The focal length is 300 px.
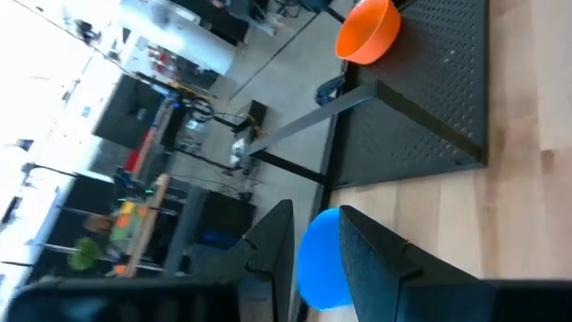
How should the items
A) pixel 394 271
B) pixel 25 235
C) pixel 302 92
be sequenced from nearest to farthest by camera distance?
pixel 394 271 → pixel 302 92 → pixel 25 235

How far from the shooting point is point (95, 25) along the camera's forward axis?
4131 mm

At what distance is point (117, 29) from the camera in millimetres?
4284

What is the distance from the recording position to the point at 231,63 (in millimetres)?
5366

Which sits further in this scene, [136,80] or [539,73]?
[136,80]

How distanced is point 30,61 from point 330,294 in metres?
4.565

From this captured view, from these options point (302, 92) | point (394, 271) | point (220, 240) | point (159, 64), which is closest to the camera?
point (394, 271)

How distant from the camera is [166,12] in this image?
15.001 ft

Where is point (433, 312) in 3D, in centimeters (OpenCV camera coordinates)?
(2.4, 2.5, 4.7)

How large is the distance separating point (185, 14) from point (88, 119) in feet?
7.276

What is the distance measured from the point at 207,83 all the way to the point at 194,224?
336.8cm

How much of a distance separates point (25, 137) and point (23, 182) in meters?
0.539

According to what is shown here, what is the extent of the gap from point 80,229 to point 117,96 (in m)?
1.731

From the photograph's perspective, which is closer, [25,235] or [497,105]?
[497,105]

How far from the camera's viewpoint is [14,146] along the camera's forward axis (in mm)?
3328

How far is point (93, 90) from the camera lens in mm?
3847

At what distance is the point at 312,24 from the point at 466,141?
3312 mm

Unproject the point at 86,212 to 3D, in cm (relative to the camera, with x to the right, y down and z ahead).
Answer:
(-232.2, 60.0, 345.9)

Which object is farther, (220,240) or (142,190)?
(142,190)

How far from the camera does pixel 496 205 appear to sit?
0.847ft

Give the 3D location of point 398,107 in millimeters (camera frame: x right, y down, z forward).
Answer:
(86, -41, 226)

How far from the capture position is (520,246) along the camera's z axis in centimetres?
23.2

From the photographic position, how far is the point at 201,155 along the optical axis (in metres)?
3.888
